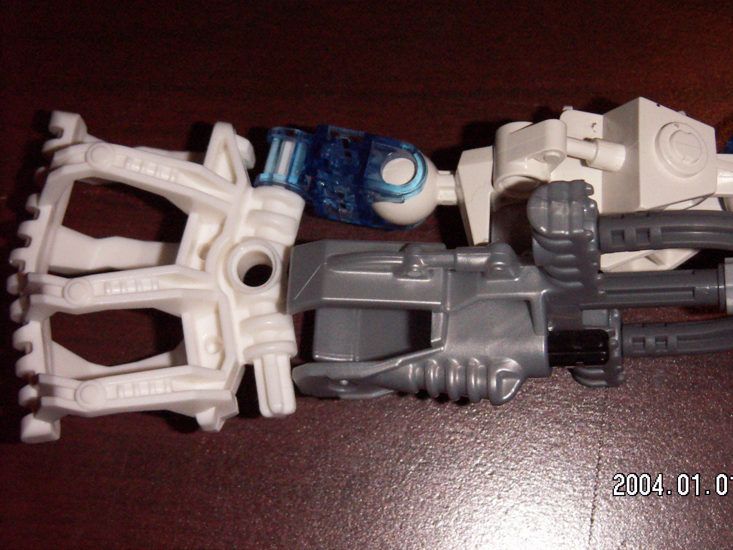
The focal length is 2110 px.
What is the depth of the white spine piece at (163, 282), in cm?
28.8
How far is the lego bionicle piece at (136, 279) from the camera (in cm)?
28.8
